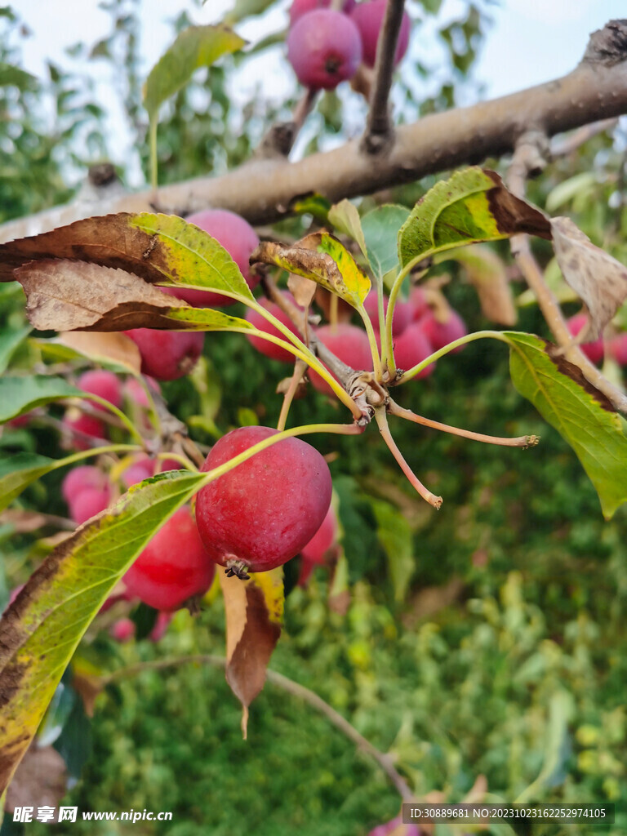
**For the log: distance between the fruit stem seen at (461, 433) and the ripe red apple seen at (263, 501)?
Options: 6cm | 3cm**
6cm

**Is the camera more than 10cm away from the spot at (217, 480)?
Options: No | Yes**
Yes

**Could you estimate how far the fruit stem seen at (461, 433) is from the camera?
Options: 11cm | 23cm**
23cm

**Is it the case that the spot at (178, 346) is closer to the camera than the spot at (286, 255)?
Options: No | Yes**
No

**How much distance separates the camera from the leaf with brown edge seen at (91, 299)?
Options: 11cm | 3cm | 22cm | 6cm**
22cm

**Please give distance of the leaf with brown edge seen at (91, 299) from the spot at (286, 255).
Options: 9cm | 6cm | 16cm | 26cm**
6cm

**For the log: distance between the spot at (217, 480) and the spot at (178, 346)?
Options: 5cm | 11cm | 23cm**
11cm

